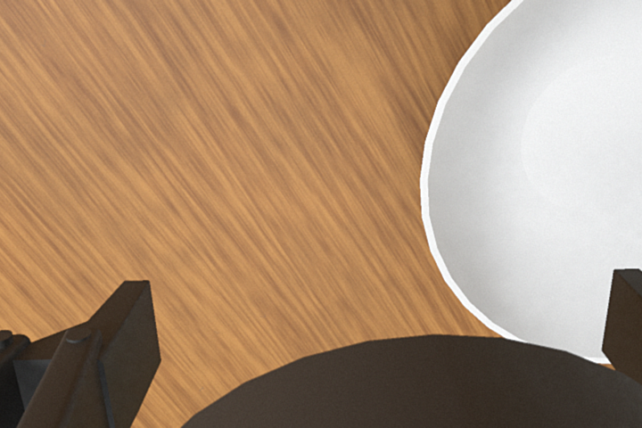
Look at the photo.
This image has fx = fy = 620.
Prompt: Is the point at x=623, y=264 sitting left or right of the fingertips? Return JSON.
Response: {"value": "right"}

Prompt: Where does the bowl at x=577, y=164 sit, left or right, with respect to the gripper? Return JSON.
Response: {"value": "right"}

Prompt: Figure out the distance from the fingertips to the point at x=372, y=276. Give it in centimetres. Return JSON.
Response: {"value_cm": 19.2}

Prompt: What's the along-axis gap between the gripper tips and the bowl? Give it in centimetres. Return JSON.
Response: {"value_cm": 16.7}

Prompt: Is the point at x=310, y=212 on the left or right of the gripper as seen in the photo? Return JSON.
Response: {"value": "left"}

